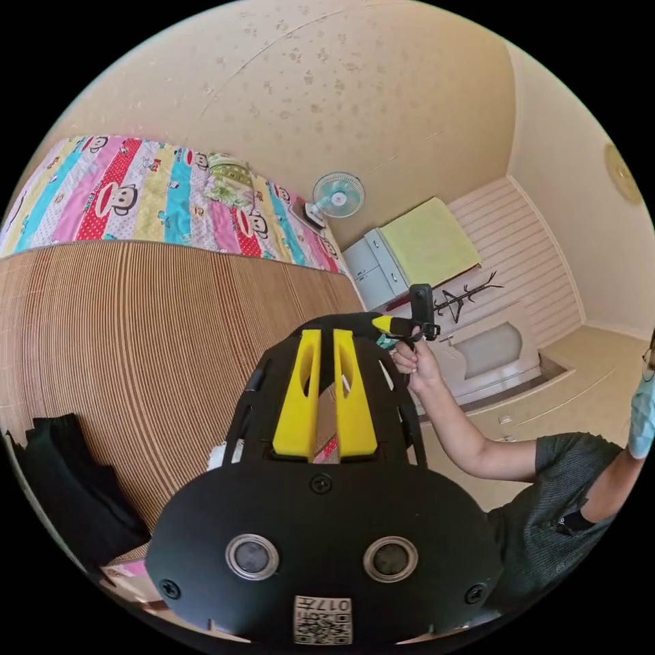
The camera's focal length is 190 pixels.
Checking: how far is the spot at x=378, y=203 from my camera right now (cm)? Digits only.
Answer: 149.2
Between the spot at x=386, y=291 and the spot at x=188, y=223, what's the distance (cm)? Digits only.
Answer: 185.6
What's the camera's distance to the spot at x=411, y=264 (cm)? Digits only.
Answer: 187.6
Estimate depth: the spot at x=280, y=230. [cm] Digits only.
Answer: 83.8
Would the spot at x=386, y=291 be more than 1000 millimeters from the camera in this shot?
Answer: yep
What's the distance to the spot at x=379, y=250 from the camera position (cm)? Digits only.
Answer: 189.4
